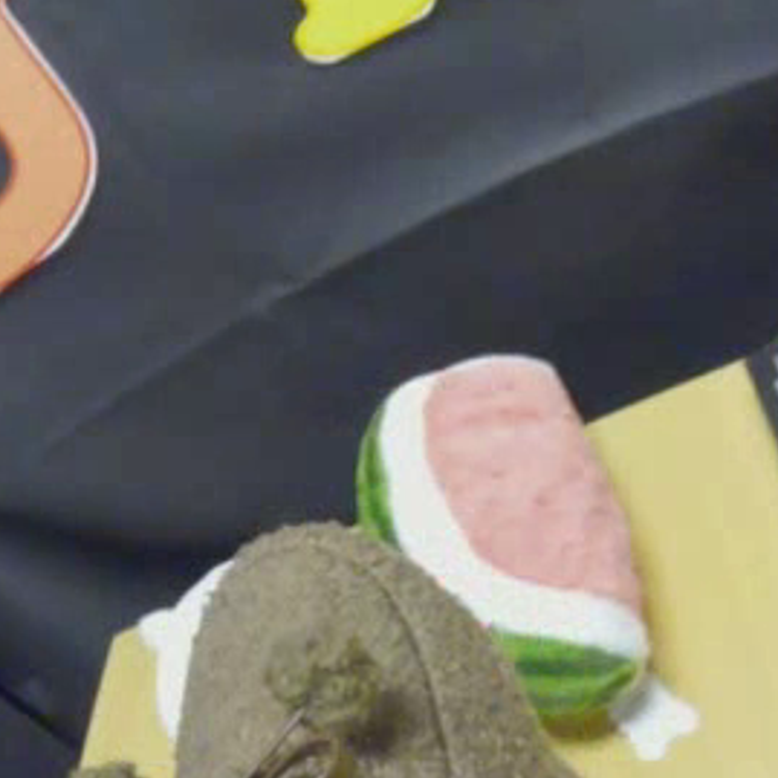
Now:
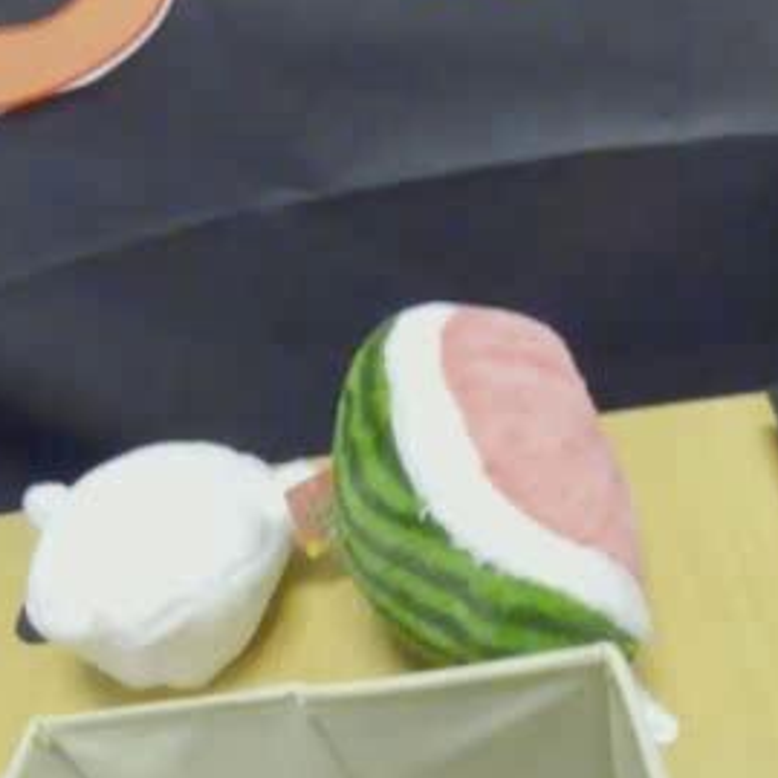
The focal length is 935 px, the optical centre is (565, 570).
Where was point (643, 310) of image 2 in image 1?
[637, 295]
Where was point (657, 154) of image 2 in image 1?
[587, 158]
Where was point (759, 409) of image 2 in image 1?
[740, 380]
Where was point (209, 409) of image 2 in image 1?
[286, 483]
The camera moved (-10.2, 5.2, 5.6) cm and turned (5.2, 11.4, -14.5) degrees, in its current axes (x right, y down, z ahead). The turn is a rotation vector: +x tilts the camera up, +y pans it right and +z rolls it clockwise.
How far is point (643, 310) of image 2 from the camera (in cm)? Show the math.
Same point in image 1: (637, 295)
Lens distortion: too large to triangulate
Depth by eye ≈ 72.3 cm
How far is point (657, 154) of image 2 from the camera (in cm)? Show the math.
Same point in image 1: (587, 158)
Lens distortion: too large to triangulate
Depth by eye ≈ 63.9 cm
